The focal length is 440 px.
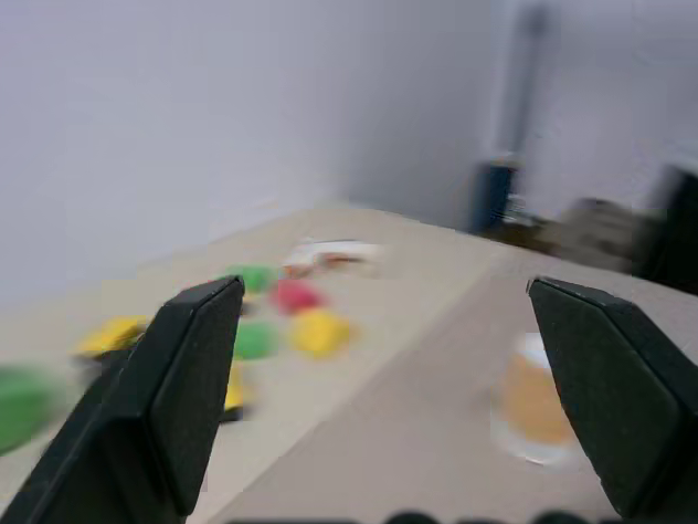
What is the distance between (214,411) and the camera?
0.272 ft

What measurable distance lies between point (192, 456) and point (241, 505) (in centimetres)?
26.5

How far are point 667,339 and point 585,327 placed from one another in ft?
0.04

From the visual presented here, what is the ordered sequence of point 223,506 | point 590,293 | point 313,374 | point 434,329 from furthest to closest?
point 434,329
point 313,374
point 223,506
point 590,293

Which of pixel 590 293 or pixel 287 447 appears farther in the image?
pixel 287 447

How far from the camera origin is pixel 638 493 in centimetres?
6.8

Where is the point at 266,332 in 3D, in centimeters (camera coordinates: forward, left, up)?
(48.1, 9.0, -7.7)

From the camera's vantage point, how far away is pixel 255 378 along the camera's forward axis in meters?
0.41

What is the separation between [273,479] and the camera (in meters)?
0.32

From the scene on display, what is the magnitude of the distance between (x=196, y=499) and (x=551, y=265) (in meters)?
0.70

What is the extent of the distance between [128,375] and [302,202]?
0.82 m

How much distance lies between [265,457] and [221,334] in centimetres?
28.3

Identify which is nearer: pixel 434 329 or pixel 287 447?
pixel 287 447

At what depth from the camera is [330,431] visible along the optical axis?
1.177 ft

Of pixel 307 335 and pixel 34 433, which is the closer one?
pixel 34 433

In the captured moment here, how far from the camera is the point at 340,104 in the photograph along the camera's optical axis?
89.3 centimetres

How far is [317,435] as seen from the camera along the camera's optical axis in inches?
14.01

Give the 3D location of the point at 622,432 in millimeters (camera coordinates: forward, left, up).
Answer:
(72, -45, -28)

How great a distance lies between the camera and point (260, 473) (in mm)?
320

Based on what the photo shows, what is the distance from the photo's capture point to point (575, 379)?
0.09m

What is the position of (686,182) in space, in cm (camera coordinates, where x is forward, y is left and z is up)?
(88.2, -68.8, 16.2)

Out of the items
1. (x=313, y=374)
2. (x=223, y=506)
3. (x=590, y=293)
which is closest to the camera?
(x=590, y=293)
